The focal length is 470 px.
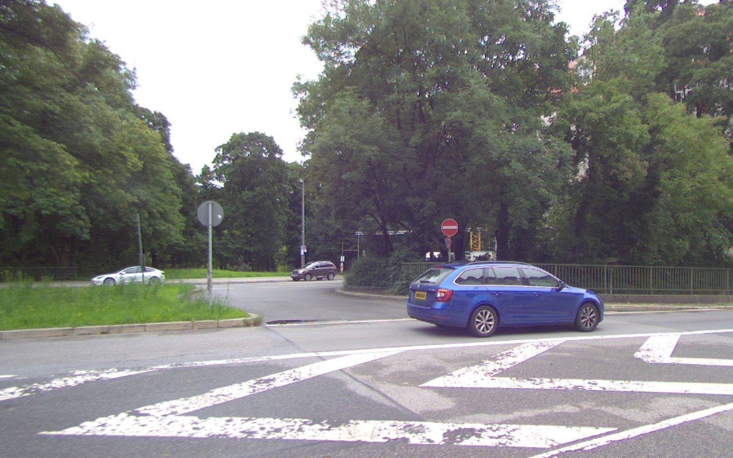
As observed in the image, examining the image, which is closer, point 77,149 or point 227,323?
point 227,323

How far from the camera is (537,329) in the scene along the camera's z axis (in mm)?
9687

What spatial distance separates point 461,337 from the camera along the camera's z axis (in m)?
8.62

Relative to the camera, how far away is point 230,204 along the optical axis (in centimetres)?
6899

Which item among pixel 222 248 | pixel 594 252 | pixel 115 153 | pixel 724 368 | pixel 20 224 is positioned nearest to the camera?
pixel 724 368

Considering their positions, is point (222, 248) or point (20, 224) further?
point (222, 248)

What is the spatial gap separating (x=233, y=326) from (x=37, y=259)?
3666cm

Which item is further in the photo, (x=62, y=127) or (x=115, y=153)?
(x=115, y=153)

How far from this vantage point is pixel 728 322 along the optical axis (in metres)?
11.6

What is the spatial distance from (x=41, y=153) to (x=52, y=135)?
2.14 m

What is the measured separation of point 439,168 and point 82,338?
46.3 ft

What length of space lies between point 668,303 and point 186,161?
67.8 metres

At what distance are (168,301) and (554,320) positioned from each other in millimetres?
9484

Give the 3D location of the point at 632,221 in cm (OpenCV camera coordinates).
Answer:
(1314, -36, 2277)

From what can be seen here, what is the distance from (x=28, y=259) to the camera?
3778 centimetres

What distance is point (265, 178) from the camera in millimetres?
71957

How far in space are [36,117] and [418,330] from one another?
1319 centimetres

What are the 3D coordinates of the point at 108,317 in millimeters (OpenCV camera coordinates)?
(-5305, 1772, 9827)

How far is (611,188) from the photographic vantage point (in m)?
21.7

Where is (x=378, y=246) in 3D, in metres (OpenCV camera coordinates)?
(0.66, 0.91, 24.85)

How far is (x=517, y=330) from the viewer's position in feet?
30.9

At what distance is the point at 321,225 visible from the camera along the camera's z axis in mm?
67582

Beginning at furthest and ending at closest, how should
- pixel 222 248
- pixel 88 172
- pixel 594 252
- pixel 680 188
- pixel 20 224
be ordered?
pixel 222 248, pixel 20 224, pixel 594 252, pixel 680 188, pixel 88 172
